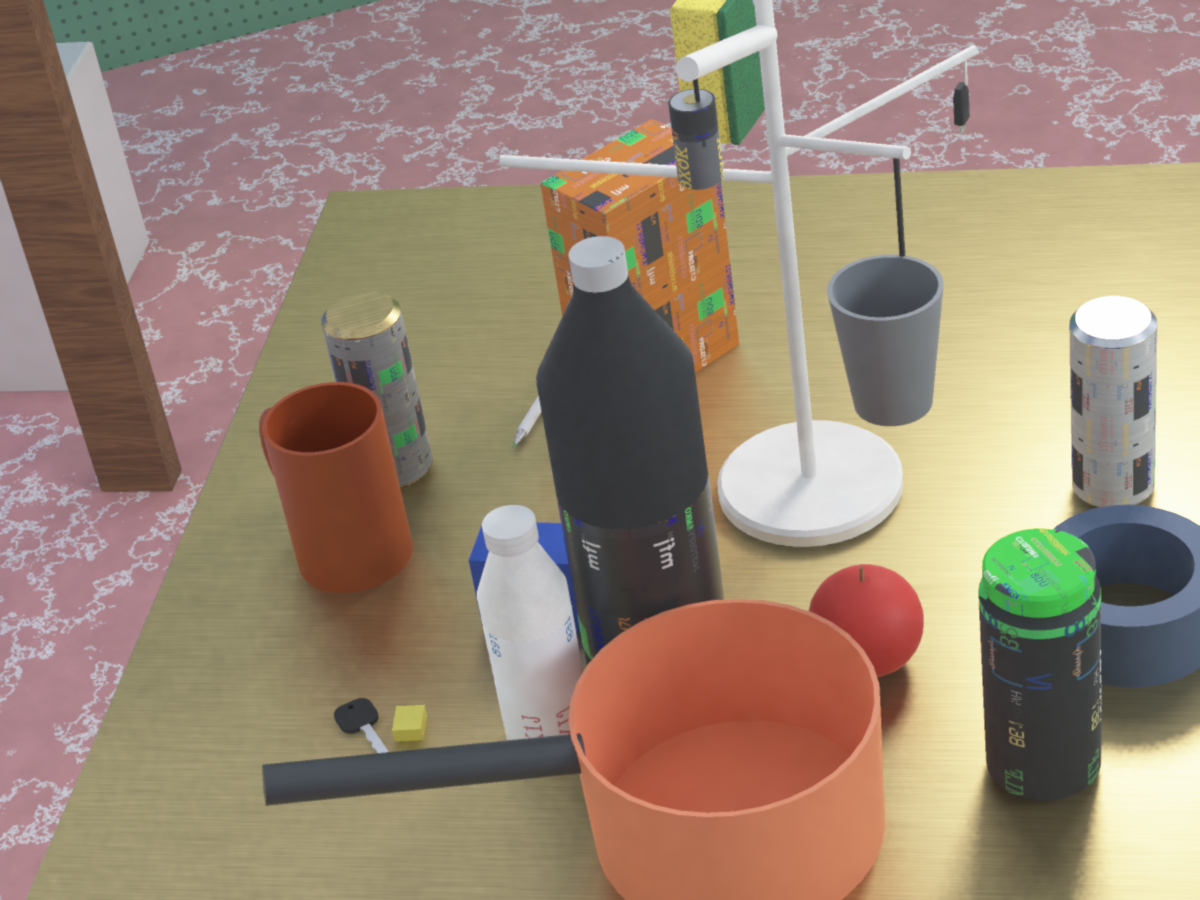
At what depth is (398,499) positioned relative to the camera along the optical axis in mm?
1587

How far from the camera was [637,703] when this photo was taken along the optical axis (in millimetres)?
1413

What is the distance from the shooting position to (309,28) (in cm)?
425.5

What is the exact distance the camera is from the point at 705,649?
141.3 cm

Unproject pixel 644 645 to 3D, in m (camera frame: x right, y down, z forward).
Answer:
(0.025, 0.112, 1.396)

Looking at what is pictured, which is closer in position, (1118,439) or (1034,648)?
(1034,648)

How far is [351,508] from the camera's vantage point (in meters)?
1.553

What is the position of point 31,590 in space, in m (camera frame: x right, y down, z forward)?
(-0.724, 0.179, 3.111)

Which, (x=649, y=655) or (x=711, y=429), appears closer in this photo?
(x=649, y=655)

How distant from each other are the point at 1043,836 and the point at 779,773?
15.6 cm

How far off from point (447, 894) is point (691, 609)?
211 millimetres

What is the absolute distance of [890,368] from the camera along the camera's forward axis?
1405 mm

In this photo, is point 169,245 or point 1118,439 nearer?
point 1118,439

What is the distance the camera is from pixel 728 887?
1297mm

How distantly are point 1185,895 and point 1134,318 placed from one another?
1.216 ft

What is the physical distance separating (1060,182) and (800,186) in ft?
0.658

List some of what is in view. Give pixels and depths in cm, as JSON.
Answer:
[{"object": "can", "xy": [1113, 401], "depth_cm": 150.4}, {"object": "bottle", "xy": [626, 453], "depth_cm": 133.0}]

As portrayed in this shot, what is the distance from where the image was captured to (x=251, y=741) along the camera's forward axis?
4.897ft
